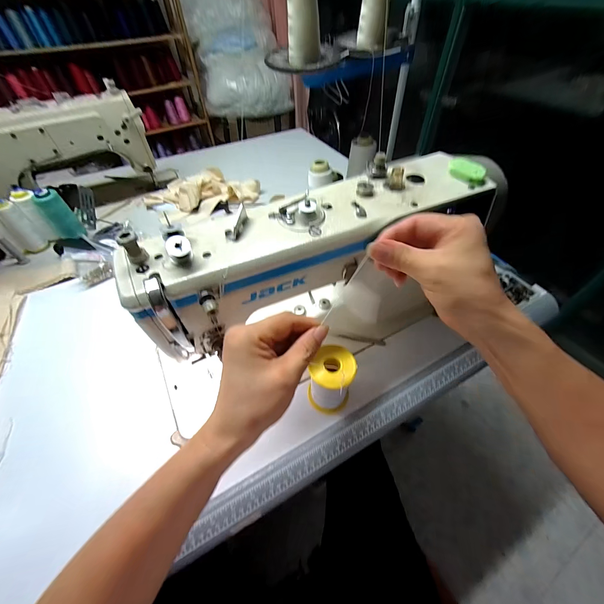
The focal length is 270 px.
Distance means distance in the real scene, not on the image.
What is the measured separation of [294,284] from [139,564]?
0.869 ft

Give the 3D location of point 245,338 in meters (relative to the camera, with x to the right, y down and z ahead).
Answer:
(-0.043, 0.028, 0.211)

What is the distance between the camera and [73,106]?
2.023 feet

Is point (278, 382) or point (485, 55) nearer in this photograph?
point (278, 382)

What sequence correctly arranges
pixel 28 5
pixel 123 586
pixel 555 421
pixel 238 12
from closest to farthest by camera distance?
pixel 123 586 < pixel 555 421 < pixel 28 5 < pixel 238 12

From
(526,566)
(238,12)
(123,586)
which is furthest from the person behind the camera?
(238,12)

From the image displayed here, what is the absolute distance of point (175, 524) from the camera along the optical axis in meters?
0.214

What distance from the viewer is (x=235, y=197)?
733 millimetres

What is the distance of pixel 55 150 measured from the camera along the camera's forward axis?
636 millimetres

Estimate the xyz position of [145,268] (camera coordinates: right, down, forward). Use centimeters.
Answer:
(-14.8, -3.1, 26.4)

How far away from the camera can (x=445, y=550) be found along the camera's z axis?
80.9cm

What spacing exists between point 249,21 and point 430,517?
6.971 feet

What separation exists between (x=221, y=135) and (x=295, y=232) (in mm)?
1473

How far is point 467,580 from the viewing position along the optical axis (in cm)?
77.0

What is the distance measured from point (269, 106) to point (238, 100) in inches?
6.37

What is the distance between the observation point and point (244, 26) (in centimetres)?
128.3

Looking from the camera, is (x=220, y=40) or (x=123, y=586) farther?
(x=220, y=40)

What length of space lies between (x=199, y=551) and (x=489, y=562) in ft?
3.196

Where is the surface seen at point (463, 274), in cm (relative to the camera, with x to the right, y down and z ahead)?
(12.8, -2.1, 21.4)

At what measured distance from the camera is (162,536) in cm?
20.7

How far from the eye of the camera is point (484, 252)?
0.710 feet

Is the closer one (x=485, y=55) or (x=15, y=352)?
(x=15, y=352)

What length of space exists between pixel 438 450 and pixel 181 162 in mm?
1295
